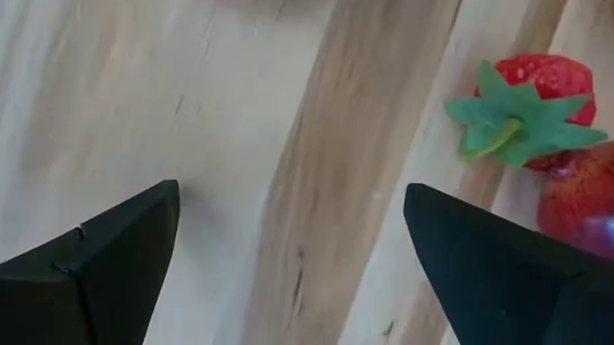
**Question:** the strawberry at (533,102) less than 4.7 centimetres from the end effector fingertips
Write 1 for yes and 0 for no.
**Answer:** 0

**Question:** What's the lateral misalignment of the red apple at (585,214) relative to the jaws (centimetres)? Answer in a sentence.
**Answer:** Lining my fingers up with the red apple at (585,214) takes a sideways move of 9.5 centimetres to the right.

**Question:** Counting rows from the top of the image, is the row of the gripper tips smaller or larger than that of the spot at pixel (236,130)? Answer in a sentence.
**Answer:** The row number is larger for the gripper tips.

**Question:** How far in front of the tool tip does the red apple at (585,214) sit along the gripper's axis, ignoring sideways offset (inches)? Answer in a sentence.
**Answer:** The remaining forward travel before the fingers are even with the red apple at (585,214) is 0.3 inches.

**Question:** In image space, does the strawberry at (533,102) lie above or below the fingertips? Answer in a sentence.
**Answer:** The strawberry at (533,102) appears above the fingertips in the photo.

